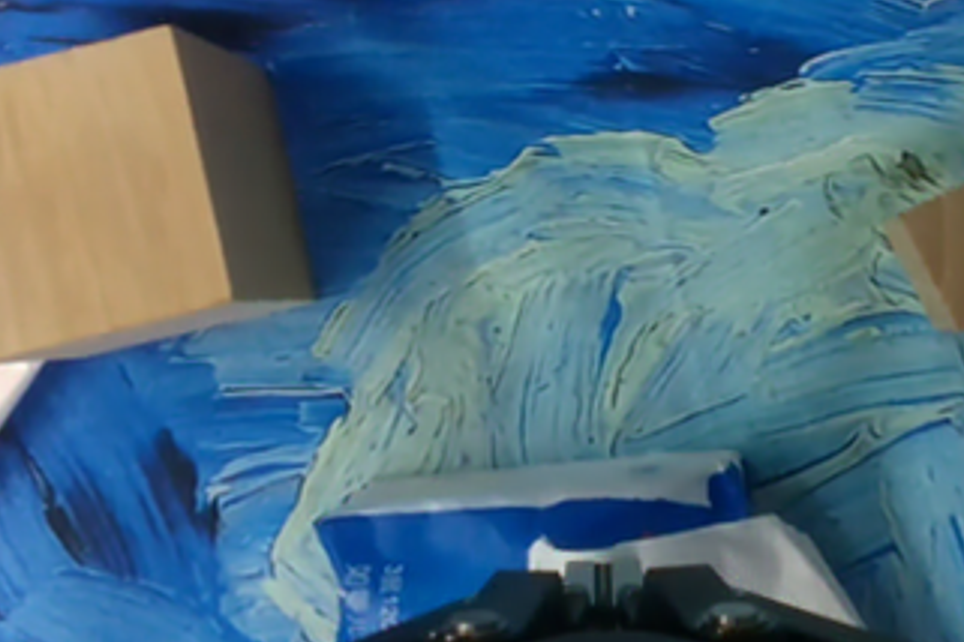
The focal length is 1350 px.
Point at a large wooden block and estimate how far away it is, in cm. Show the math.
Location: (103, 187)
Opposite edges: (77, 50), (142, 340)
Span in the image = √((142 − 77)² + (340 − 50)²) = 297 px
True span ≈ 6.2 cm
Distance = focal length × true span / span in the image = 1350 × 6.2 / 297 = 28.2 cm
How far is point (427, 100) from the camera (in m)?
0.337
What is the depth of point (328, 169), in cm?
33.9
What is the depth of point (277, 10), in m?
0.341
